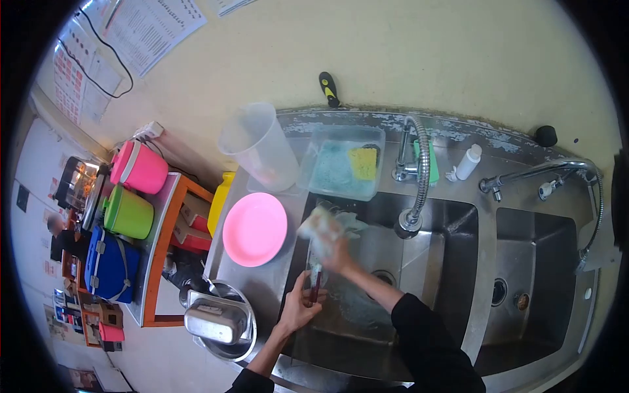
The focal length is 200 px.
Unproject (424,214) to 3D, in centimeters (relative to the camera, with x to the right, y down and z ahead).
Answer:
(41.3, 6.2, 72.6)

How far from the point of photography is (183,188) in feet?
2.675

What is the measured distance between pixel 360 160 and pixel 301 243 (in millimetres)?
250

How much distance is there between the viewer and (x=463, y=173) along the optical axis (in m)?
0.418

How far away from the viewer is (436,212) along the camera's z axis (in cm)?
74.2

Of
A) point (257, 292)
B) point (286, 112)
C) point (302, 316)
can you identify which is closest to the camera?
point (302, 316)

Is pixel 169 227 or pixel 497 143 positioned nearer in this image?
pixel 497 143

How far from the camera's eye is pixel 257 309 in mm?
445

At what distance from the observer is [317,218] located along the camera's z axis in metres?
0.427

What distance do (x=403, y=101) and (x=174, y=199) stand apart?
99.8 cm

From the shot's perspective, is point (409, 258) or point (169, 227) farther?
point (169, 227)

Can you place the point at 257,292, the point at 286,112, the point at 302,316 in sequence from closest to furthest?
the point at 302,316 < the point at 257,292 < the point at 286,112

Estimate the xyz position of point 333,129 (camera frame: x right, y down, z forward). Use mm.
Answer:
(38, -198, 548)

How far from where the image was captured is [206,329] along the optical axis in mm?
317

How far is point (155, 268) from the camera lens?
0.664 metres

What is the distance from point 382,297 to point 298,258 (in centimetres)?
21.9

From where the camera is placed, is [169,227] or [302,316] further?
[169,227]

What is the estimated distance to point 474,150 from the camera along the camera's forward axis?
0.341 meters

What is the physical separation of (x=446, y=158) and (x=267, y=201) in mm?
504

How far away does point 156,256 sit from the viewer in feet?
2.223

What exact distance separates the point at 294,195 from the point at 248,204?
0.417 feet

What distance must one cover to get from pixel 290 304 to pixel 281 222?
7.80 inches

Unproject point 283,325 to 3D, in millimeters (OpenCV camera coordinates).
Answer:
(-71, 246, 334)
